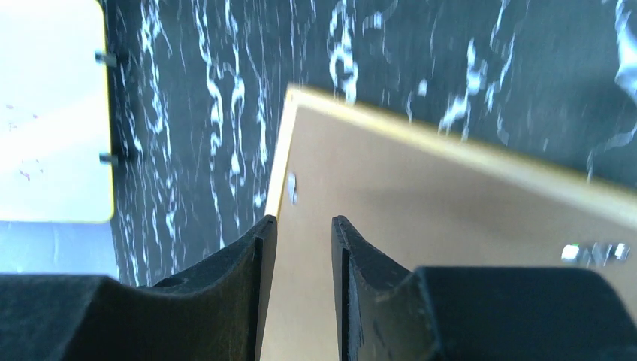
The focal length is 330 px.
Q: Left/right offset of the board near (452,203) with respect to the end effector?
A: Right 8.7 cm.
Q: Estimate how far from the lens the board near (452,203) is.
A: Around 19.3 cm.
